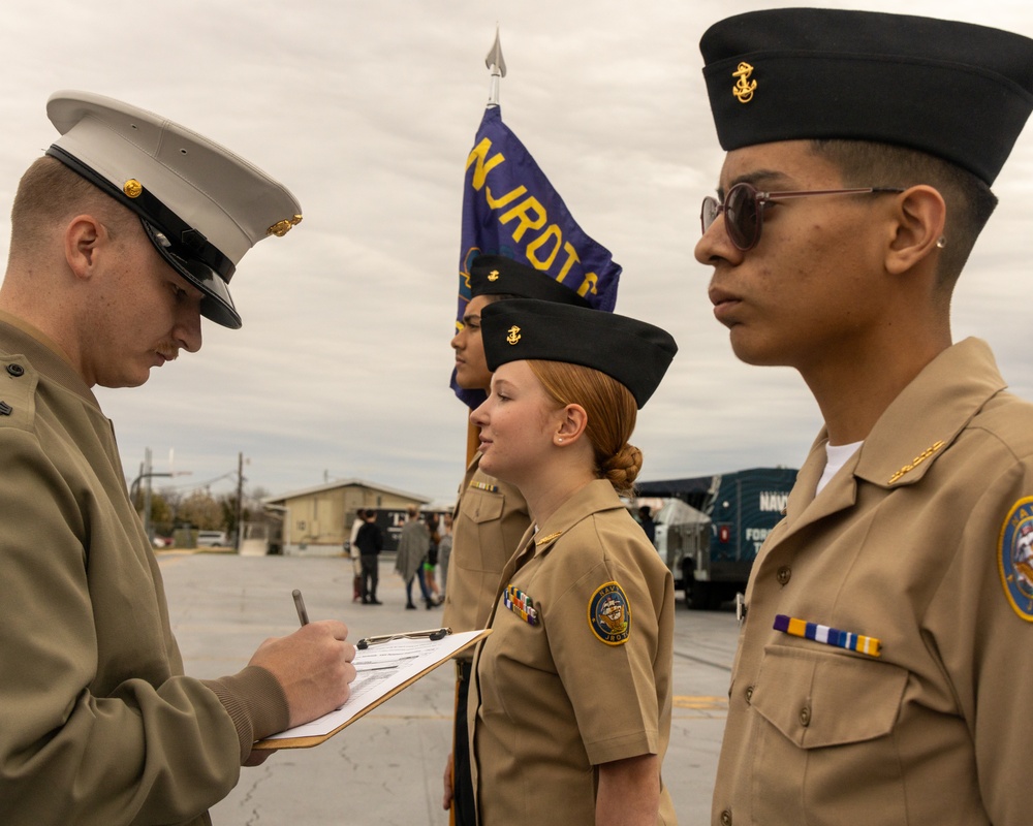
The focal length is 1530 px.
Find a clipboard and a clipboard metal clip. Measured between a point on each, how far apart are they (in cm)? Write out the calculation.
Clipboard: at (377, 679), depth ≈ 153.3 cm
Clipboard metal clip: at (406, 635), depth ≈ 180.6 cm
Difference in the image plane ≈ 1.0 cm
Depth difference = 180.6 - 153.3 = 27.3 cm
Total distance = √(difference in the image plane² + depth difference²) = √(1.0² + 27.3²) = 27.3 cm
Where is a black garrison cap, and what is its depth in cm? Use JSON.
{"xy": [577, 342], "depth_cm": 200.0}
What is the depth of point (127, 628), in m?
1.376
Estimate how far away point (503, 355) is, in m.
2.048
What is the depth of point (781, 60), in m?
1.354
